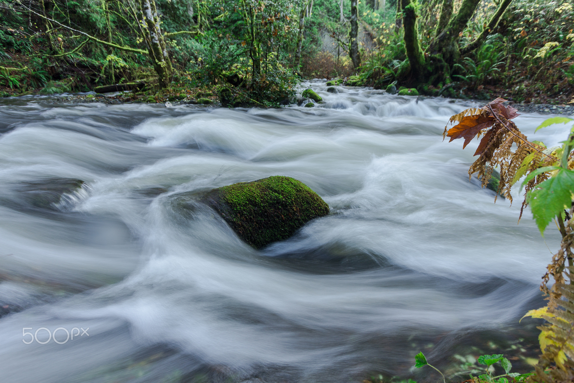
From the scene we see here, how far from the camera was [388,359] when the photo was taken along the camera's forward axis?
138 centimetres

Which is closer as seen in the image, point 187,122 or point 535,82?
point 187,122

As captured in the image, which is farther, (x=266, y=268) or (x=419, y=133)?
(x=419, y=133)

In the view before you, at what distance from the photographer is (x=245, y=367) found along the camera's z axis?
4.62ft

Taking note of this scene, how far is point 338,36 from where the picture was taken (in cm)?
1970

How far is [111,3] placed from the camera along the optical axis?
1188 centimetres

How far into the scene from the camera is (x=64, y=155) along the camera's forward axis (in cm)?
458

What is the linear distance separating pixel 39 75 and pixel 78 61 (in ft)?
4.56

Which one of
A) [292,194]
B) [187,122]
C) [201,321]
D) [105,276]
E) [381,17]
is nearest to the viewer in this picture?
[201,321]

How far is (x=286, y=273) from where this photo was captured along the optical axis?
8.21 ft

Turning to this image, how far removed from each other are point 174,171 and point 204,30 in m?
11.1

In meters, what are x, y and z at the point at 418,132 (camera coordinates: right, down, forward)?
(2.77, -1.24, 6.79)

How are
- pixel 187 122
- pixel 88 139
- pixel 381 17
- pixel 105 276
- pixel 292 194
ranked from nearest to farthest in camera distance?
pixel 105 276
pixel 292 194
pixel 88 139
pixel 187 122
pixel 381 17

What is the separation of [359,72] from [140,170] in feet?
43.8

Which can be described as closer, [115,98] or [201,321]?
[201,321]

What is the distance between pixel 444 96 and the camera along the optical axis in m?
9.45

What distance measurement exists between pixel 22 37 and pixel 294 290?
14853mm

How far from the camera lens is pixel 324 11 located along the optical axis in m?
27.9

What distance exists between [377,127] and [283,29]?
3546 mm

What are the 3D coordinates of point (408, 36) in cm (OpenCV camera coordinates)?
(351, -447, 930)

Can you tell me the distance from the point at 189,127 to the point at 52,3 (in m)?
10.2

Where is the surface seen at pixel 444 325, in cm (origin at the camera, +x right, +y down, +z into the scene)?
(79, 67, 162)

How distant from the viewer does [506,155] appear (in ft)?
3.91
